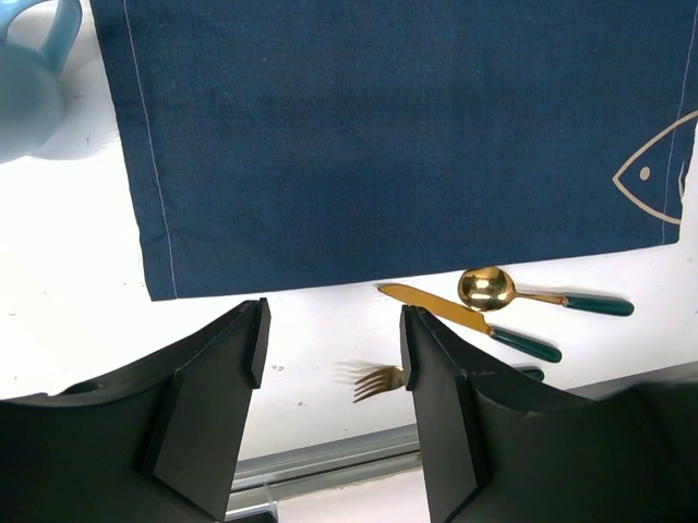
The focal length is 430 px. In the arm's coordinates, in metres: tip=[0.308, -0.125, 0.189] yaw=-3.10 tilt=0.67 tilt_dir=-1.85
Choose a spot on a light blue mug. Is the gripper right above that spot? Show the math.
Light blue mug: pixel (33, 104)
Going straight down, the gripper lands at: (284, 230)
Gap right in the image ≈ -0.126 m
Gap up in the image ≈ 0.077 m
Image right, in the arm's axes = (cos(yaw), sin(yaw)) = (cos(-3.10), sin(-3.10)) = (-0.999, -0.042)
Image up, in the arm's axes = (-sin(yaw), cos(yaw)) = (0.042, -0.999)
Move = gap right × image right + gap up × image up = -0.126 × (-0.999, -0.042) + 0.077 × (0.042, -0.999) = (0.129, -0.072) m
Goal = tip + move = (0.308, -0.125) + (0.129, -0.072) = (0.437, -0.197) m
Distance to move = √(0.129² + (-0.072)²) = 0.148 m
Lined up (within 0.02 m)? 0.148 ≥ 0.02, so no
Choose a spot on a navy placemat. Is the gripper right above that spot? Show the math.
Navy placemat: pixel (333, 142)
Going straight down, the gripper lands at: (284, 230)
Gap right in the image ≈ 0.037 m
Gap up in the image ≈ 0.063 m
Image right, in the arm's axes = (cos(yaw), sin(yaw)) = (cos(-3.10), sin(-3.10)) = (-0.999, -0.042)
Image up, in the arm's axes = (-sin(yaw), cos(yaw)) = (0.042, -0.999)
Move = gap right × image right + gap up × image up = 0.037 × (-0.999, -0.042) + 0.063 × (0.042, -0.999) = (-0.034, -0.064) m
Goal = tip + move = (0.308, -0.125) + (-0.034, -0.064) = (0.274, -0.189) m
Distance to move = √((-0.034)² + (-0.064)²) = 0.072 m
Lined up (within 0.02 m)? 0.072 ≥ 0.02, so no
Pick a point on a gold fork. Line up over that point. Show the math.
Gold fork: pixel (388, 378)
Going straight down, the gripper lands at: (284, 230)
Gap right in the image ≈ 0.087 m
Gap up in the image ≈ -0.135 m
Image right, in the arm's axes = (cos(yaw), sin(yaw)) = (cos(-3.10), sin(-3.10)) = (-0.999, -0.042)
Image up, in the arm's axes = (-sin(yaw), cos(yaw)) = (0.042, -0.999)
Move = gap right × image right + gap up × image up = 0.087 × (-0.999, -0.042) + (-0.135) × (0.042, -0.999) = (-0.093, 0.131) m
Goal = tip + move = (0.308, -0.125) + (-0.093, 0.131) = (0.215, 0.006) m
Distance to move = √((-0.093)² + 0.131²) = 0.161 m
Lined up already (within 0.02 m)? 0.161 ≥ 0.02, so no
